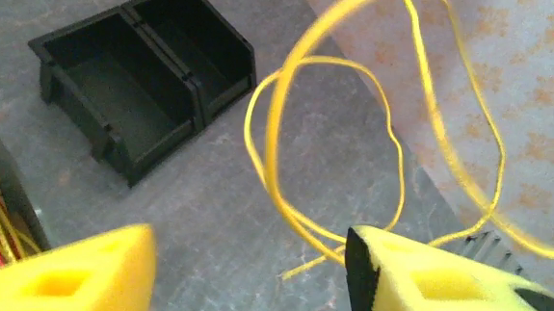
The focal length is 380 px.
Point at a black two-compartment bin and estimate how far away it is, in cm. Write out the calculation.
Location: (143, 72)
Opposite edges: (73, 119), (212, 7)
Size in the image = √((212 − 73)² + (119 − 7)²) = 179 px
Actual size ≈ 23.9 cm
Distance from the camera = focal length × actual size / size in the image = 380 × 23.9 / 179 = 50.7 cm
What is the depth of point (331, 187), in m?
0.576
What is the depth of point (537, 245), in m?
0.653
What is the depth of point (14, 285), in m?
0.068
